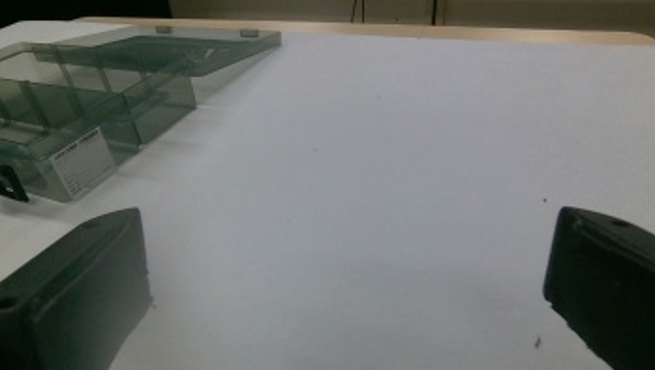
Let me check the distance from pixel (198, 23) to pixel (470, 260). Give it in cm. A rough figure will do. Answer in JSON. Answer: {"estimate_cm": 55}
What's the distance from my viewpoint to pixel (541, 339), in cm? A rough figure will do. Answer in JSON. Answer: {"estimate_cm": 14}
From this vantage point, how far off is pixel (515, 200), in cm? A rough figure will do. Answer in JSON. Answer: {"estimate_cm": 20}
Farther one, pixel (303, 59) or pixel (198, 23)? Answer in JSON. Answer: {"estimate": "pixel (198, 23)"}
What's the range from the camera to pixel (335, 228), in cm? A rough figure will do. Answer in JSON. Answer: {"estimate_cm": 19}
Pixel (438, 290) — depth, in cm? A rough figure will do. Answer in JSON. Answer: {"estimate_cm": 16}
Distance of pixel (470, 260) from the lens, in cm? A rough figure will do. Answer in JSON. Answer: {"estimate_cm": 17}
